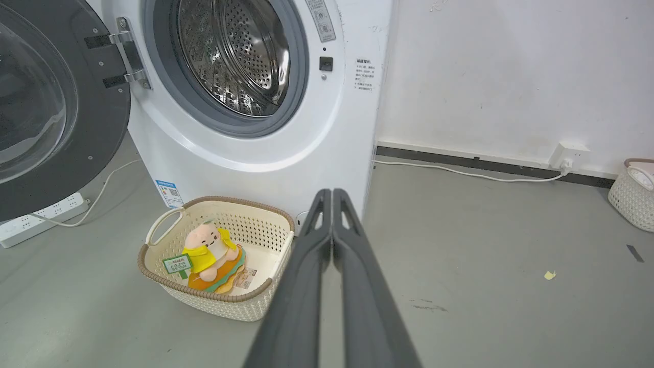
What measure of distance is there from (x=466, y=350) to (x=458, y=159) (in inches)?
27.71

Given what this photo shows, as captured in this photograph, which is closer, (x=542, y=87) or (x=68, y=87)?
(x=68, y=87)

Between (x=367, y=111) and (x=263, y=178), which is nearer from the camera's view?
(x=367, y=111)

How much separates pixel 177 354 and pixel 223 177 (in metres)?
0.387

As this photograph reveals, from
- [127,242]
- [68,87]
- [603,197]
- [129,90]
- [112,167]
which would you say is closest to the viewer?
[68,87]

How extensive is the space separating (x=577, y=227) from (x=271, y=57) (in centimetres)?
101.8

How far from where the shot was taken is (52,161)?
45.9 cm

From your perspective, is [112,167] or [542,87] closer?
[542,87]

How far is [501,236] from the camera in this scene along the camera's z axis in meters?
0.740

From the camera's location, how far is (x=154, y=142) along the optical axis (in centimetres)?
62.2

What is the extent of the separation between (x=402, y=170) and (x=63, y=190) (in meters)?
0.995

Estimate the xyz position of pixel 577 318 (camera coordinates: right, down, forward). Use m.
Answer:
(0.578, 0.316, 0.544)

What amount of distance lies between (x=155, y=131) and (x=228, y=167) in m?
0.196

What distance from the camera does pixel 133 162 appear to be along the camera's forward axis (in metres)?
1.055

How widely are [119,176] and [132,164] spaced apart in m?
0.082

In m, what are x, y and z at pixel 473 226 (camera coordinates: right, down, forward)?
(0.459, 0.139, 0.774)

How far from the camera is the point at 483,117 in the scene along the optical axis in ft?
2.921

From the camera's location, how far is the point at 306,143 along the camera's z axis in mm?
523

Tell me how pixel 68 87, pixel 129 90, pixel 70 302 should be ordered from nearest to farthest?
pixel 68 87, pixel 129 90, pixel 70 302

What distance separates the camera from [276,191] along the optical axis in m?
0.606

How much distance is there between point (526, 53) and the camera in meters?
0.744

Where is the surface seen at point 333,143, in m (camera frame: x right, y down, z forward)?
(0.015, -0.072, 0.486)

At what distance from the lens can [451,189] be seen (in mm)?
916
